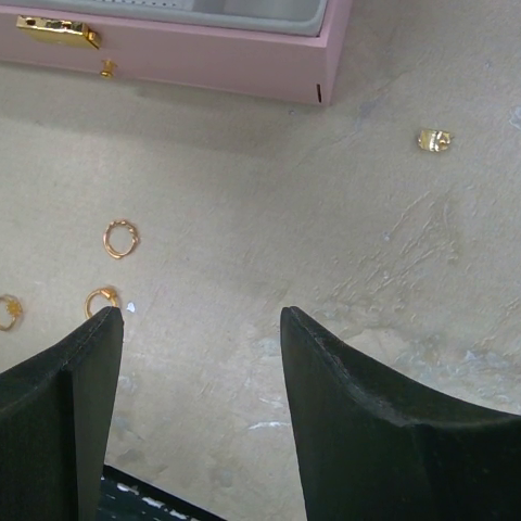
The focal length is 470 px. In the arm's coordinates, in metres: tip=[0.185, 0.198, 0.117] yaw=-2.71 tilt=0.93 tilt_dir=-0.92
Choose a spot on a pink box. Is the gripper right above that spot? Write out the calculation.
Pink box: at (236, 60)
Going straight down, the gripper lands at: (258, 296)
Offset right in the picture ≈ 0.001 m
Offset up in the picture ≈ 0.102 m
Picture right, in the arm's axes = (cos(yaw), sin(yaw)) = (cos(-2.71), sin(-2.71)) = (-0.908, -0.418)
Picture up, in the arm's axes = (-sin(yaw), cos(yaw)) = (0.418, -0.908)
Move = offset right * picture right + offset up * picture up = 0.001 * (-0.908, -0.418) + 0.102 * (0.418, -0.908) = (0.042, -0.093) m
New position = tip + move = (0.185, 0.198) + (0.042, -0.093) = (0.227, 0.105) m
Distance to move = sqrt(0.042^2 + (-0.093)^2) = 0.102 m
Lined up (within 0.02 m)? 0.102 >= 0.02, so no
